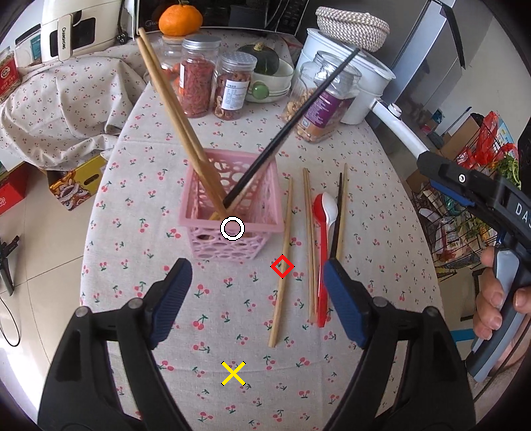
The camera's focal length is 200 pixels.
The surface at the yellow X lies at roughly 16.1 cm from the camera.
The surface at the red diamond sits 23.3 cm from the camera.
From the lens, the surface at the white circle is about 14.1 cm away.
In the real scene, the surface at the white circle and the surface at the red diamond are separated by 11.6 cm, point to point.
